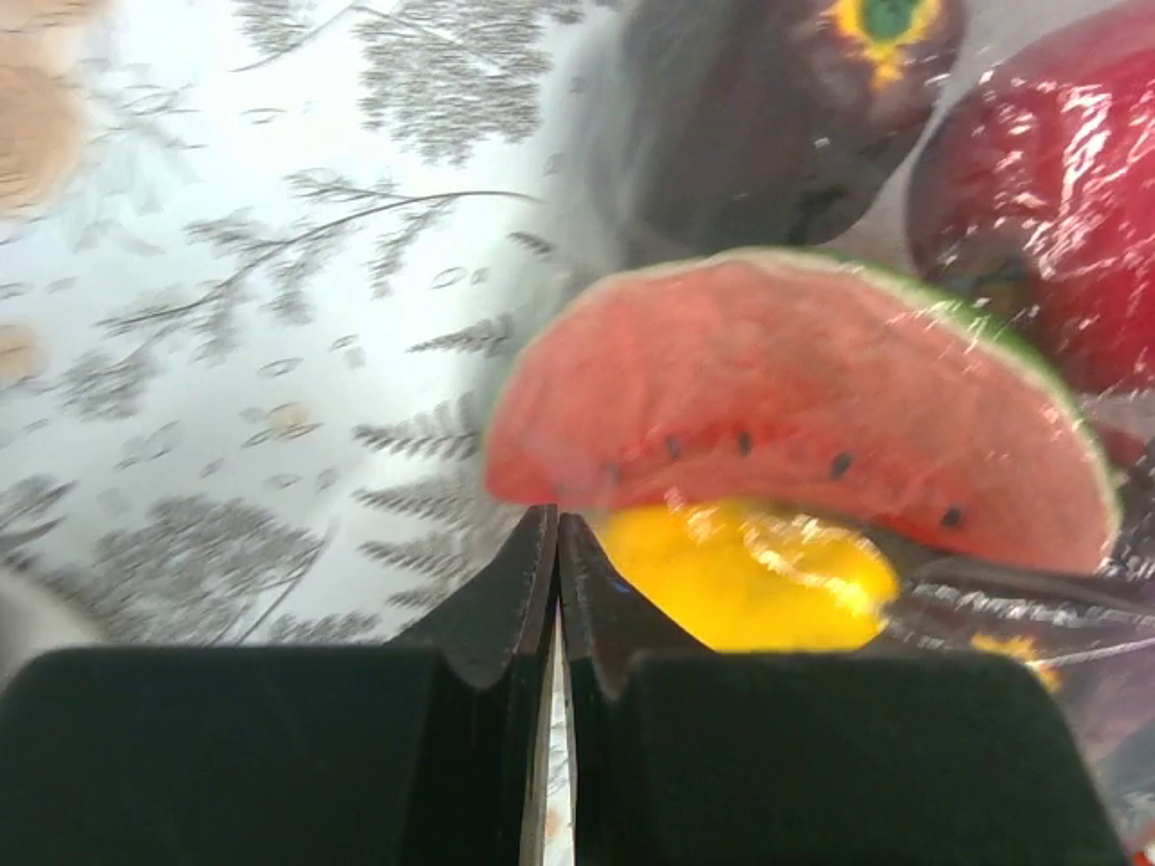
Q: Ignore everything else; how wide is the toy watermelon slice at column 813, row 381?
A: 5.5 cm
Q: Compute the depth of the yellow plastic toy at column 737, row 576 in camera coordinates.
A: 16.7 cm
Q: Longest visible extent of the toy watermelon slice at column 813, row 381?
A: 12.3 cm
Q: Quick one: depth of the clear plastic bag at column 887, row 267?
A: 14.3 cm
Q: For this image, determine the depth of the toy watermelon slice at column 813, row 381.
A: 15.2 cm
